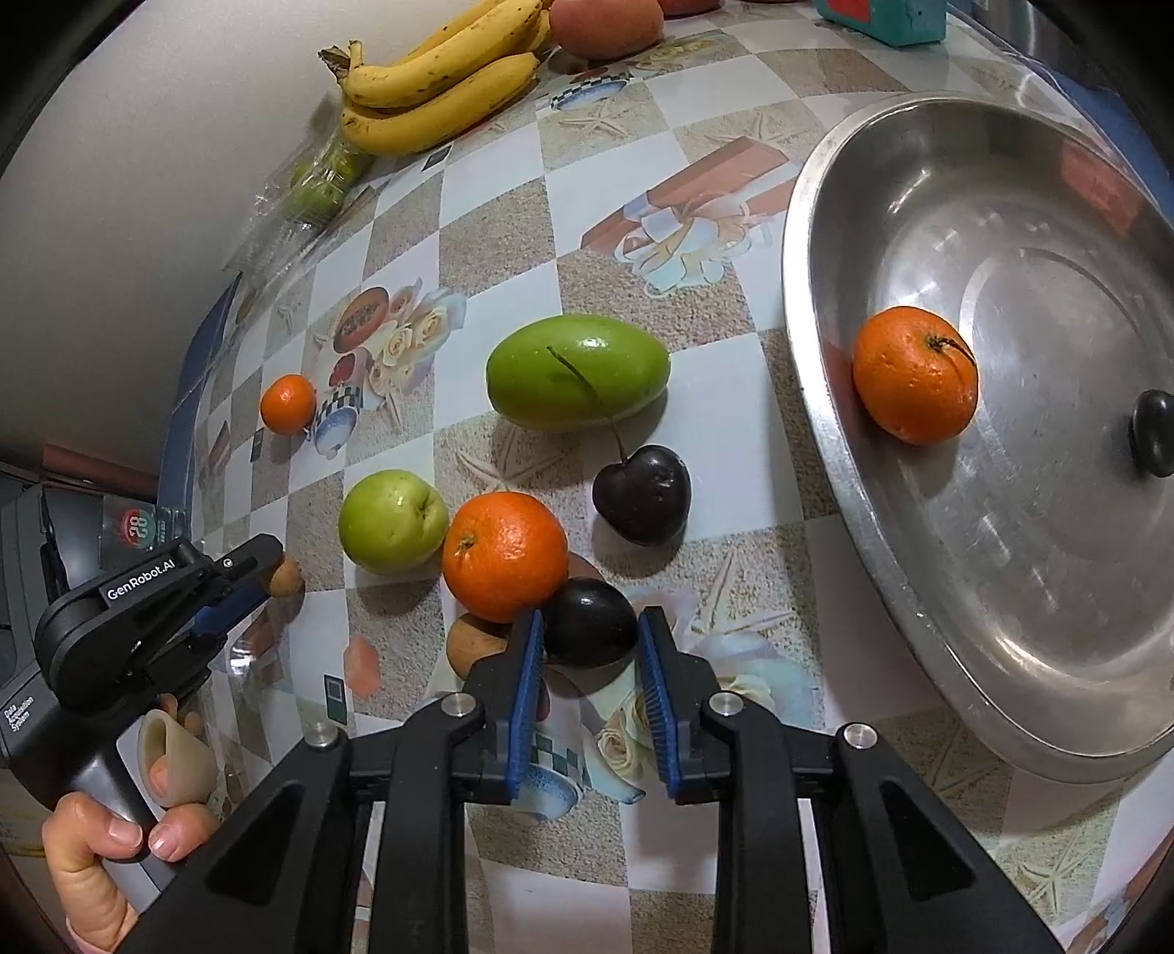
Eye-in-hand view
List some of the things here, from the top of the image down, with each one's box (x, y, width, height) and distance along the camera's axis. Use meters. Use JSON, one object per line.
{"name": "clear plastic bag", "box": [226, 124, 147, 198], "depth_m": 0.253}
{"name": "green mango", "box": [486, 315, 184, 117], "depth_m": 0.118}
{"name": "green apple", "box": [338, 470, 111, 105], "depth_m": 0.142}
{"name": "brown egg", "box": [568, 553, 36, 27], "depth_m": 0.143}
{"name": "brown egg", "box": [445, 613, 64, 67], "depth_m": 0.132}

